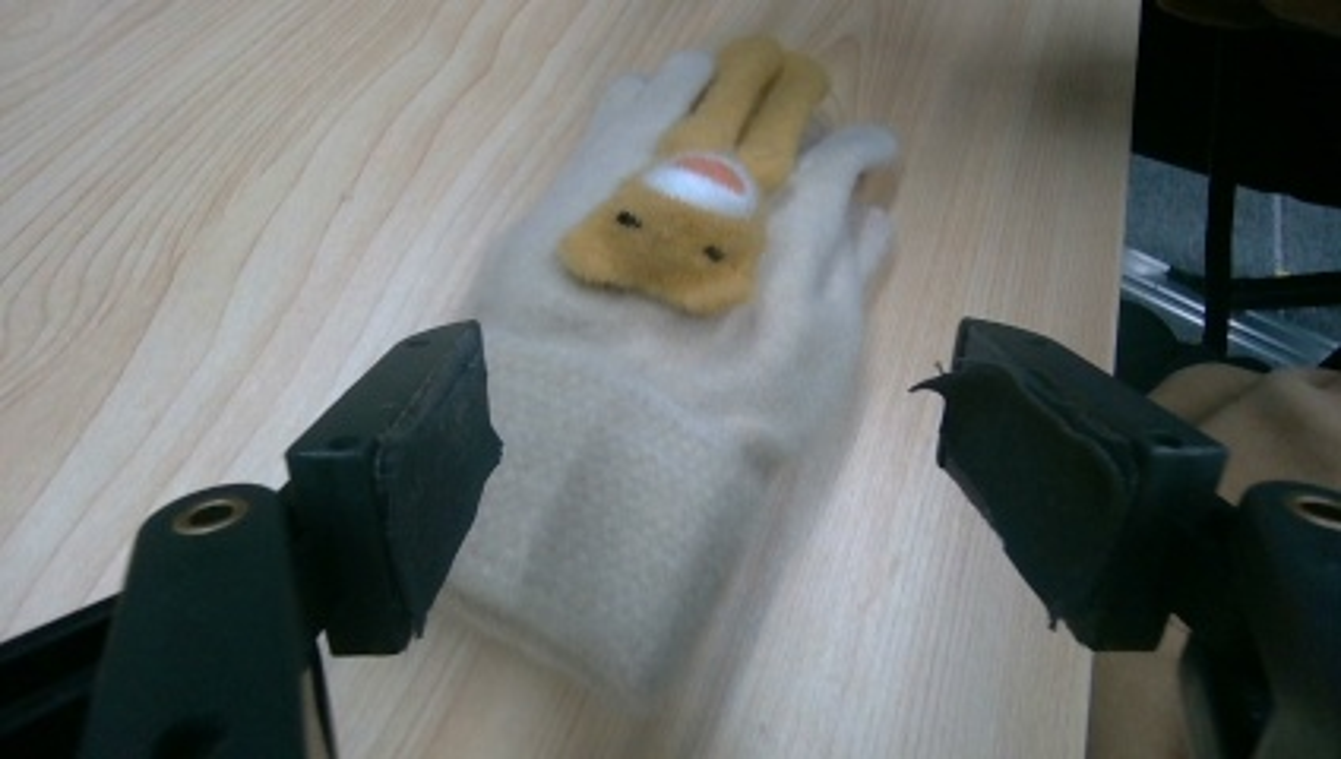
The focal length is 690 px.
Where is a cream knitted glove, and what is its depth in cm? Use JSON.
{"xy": [659, 403], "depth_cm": 13.9}
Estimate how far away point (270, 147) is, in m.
0.207
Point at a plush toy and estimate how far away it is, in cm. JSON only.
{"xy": [668, 245], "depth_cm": 14.4}
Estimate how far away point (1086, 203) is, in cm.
24.6
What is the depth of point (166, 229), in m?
0.188
